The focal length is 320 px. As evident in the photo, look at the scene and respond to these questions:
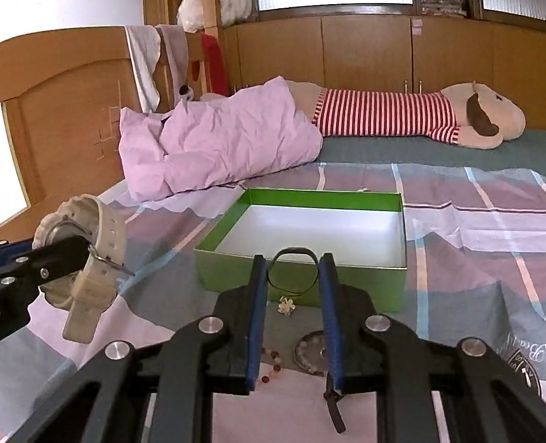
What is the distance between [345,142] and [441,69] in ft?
1.903

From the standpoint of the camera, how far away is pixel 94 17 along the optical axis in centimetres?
173.9

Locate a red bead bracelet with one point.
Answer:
(276, 365)

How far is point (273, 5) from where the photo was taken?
1.194m

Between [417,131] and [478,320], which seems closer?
[478,320]

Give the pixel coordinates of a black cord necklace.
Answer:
(294,273)

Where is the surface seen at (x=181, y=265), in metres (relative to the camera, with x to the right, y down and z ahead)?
(-0.150, 0.074, 0.505)

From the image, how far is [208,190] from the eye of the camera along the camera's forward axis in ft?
2.481

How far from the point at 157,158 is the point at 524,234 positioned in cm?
82.3

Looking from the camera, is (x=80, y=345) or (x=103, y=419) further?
(x=80, y=345)

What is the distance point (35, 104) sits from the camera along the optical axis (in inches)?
19.80

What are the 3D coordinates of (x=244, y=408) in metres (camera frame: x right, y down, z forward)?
(-0.032, 0.190, 0.280)

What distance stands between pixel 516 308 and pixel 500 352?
6.3 centimetres

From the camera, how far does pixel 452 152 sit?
85.5 centimetres

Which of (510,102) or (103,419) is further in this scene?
(510,102)

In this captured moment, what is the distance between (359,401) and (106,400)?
28.4cm

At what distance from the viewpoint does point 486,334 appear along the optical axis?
0.970 ft

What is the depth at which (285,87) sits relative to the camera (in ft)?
2.943

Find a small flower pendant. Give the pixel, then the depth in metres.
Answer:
[285,305], 0.397 metres

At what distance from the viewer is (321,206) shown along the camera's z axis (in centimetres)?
54.8
